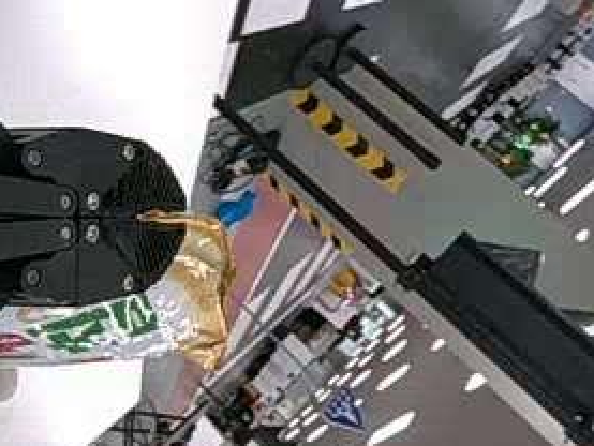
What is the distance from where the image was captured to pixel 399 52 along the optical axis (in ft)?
11.473

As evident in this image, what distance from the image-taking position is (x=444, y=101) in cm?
639.9

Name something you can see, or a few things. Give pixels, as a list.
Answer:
- bag (204, 271)

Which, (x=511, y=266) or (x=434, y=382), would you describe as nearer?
(x=511, y=266)

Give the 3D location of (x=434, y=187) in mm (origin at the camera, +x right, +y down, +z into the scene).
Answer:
(763, -197, 2531)

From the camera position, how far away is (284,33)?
211.8 cm

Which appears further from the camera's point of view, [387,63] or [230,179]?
[387,63]

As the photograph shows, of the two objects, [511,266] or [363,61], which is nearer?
[511,266]

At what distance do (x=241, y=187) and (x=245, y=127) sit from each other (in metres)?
1.032

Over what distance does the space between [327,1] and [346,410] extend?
173.40 inches

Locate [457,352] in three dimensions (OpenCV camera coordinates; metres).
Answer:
(0.952, 0.767, 2.691)

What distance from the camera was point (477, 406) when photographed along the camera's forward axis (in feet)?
18.974

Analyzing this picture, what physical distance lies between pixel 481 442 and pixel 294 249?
3067 millimetres

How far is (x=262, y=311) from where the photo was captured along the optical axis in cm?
740.2

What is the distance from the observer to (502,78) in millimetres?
9337

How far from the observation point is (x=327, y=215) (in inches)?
112.51

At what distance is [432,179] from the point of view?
2579 millimetres

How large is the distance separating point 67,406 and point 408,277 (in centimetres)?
111.0
